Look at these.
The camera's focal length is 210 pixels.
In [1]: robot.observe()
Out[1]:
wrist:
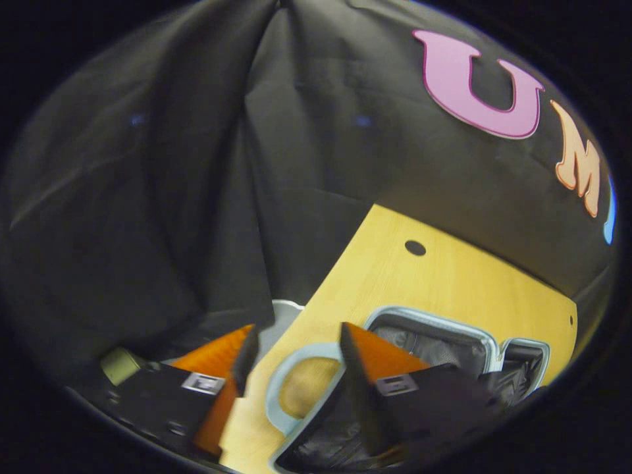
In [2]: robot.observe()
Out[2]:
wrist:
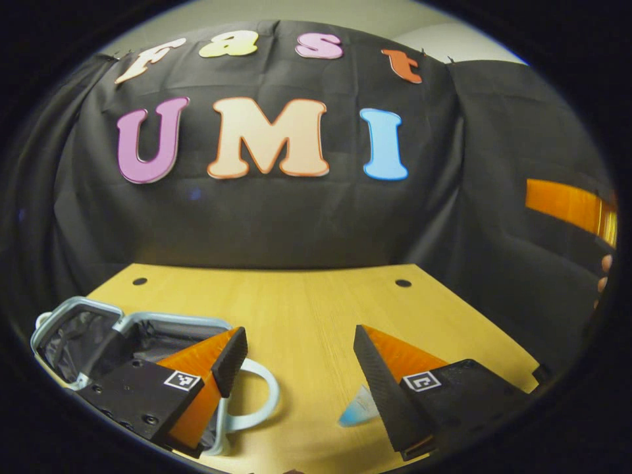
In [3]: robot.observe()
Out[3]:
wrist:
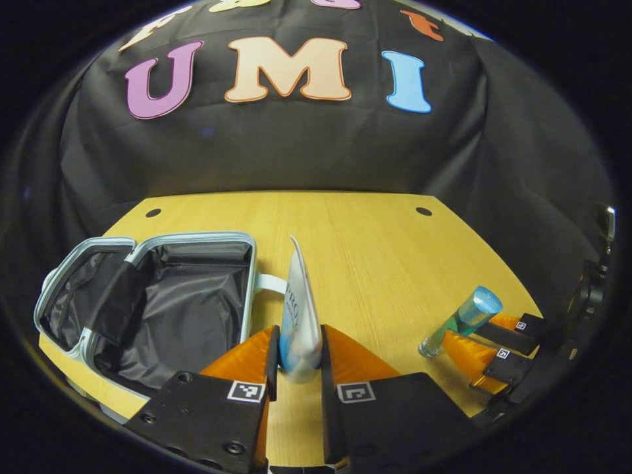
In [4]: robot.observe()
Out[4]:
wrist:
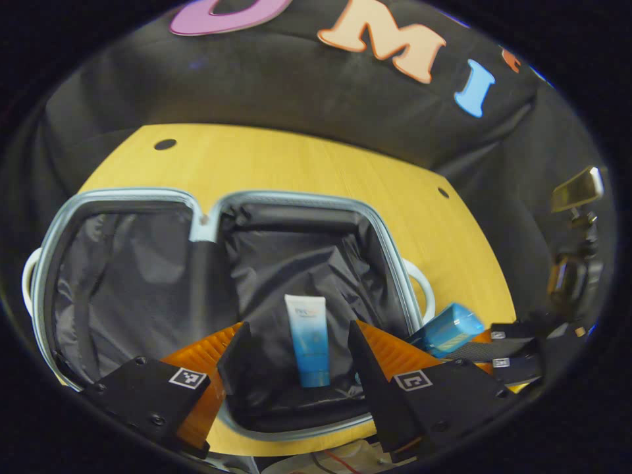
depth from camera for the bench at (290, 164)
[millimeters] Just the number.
429
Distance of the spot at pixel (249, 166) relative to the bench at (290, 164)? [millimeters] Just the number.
90
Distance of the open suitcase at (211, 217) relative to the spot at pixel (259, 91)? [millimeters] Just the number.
396
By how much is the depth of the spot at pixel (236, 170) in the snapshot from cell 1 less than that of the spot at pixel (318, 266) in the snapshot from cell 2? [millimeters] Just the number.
193
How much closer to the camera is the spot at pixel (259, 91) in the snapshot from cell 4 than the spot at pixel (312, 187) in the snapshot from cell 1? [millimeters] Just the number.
227
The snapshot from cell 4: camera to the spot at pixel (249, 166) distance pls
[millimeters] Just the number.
386
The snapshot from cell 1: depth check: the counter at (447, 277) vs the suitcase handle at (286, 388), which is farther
counter
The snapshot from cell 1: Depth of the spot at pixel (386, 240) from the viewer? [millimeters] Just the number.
463
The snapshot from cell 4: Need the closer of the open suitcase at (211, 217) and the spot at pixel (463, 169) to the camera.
open suitcase at (211, 217)
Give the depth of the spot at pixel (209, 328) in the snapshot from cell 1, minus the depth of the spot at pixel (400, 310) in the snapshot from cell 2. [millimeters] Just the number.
179
